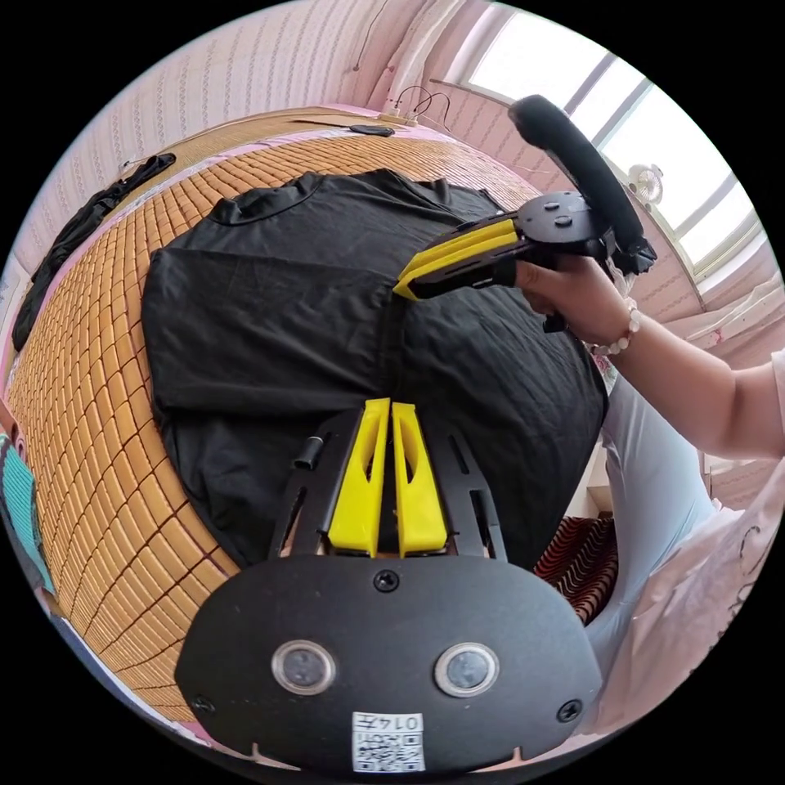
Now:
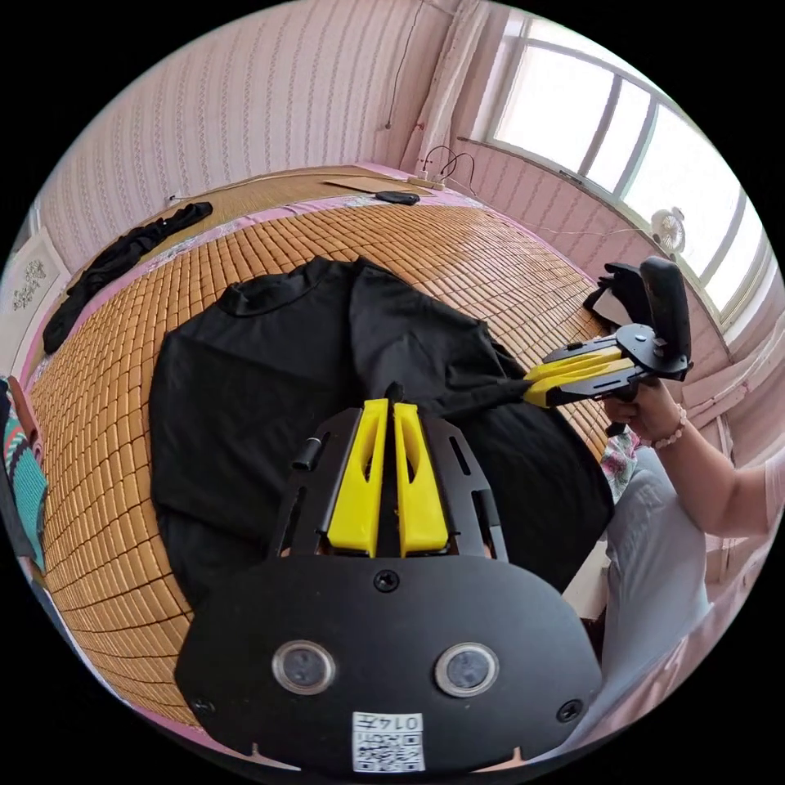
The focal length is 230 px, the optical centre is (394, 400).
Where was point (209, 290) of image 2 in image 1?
[193, 213]
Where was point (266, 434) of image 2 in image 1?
[286, 315]
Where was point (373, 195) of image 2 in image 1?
[347, 128]
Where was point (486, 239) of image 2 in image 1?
[465, 168]
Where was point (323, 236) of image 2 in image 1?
[306, 160]
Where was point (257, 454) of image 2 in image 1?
[280, 334]
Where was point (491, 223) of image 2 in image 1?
[467, 156]
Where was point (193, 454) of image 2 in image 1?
[201, 351]
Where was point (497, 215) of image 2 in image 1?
[472, 150]
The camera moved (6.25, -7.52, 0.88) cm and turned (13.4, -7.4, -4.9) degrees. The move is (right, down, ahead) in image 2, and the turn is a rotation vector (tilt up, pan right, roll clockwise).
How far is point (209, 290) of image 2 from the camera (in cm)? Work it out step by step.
In image 1: (193, 213)
Lens distortion: too large to triangulate
Estimated depth ≈ 31.2 cm
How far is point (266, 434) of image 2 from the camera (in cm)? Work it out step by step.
In image 1: (286, 315)
Lens distortion: too large to triangulate
Estimated depth ≈ 21.8 cm
